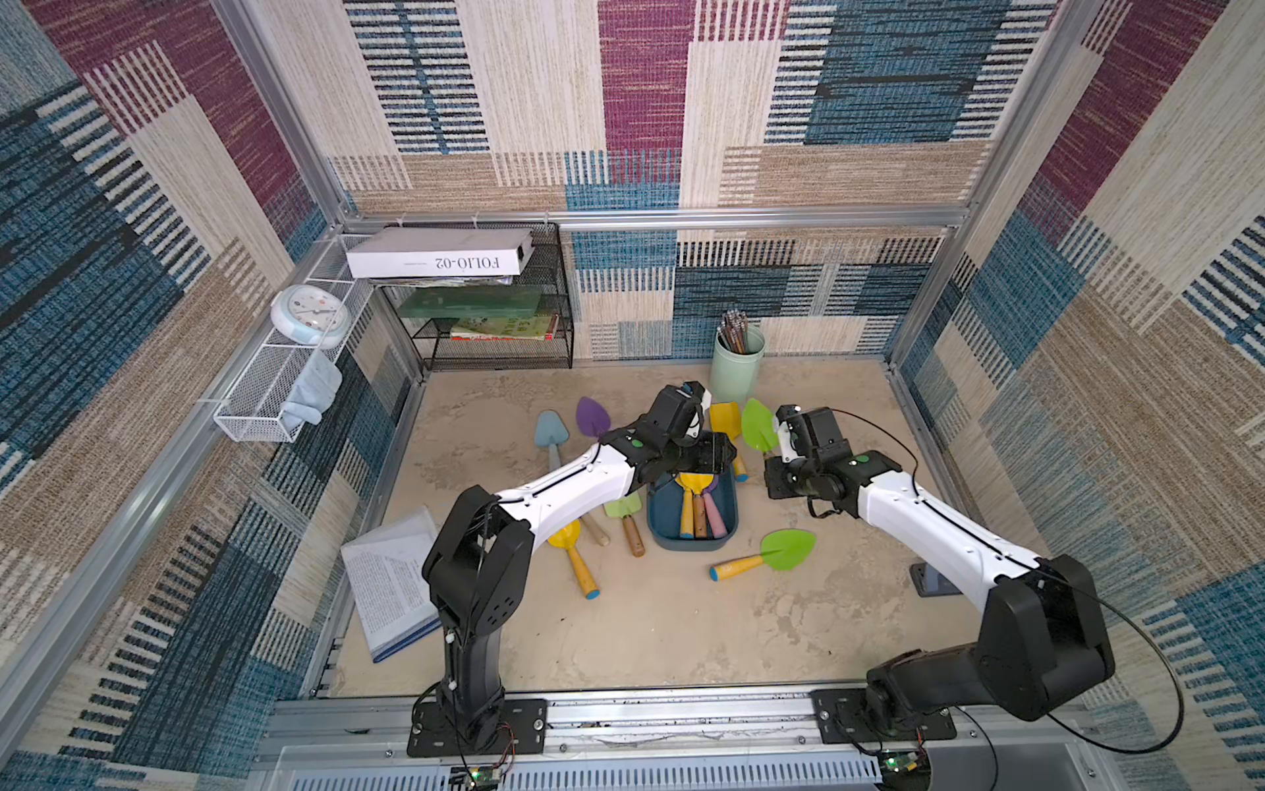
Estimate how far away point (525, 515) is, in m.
0.509
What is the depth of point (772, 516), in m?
0.971
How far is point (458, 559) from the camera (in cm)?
51.6
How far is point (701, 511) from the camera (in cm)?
95.3
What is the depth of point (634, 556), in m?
0.897
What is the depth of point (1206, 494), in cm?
58.5
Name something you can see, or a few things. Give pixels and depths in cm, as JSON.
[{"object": "mint green pencil cup", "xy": [735, 377], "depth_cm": 109.1}, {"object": "green book on shelf", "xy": [421, 304], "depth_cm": 100.7}, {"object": "colored pencils bundle", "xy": [733, 327], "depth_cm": 105.2}, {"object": "black wire shelf rack", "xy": [524, 322], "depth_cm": 103.8}, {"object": "green trowel yellow handle", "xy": [783, 550], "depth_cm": 92.8}, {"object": "colourful book on shelf", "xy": [527, 327], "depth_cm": 102.6}]
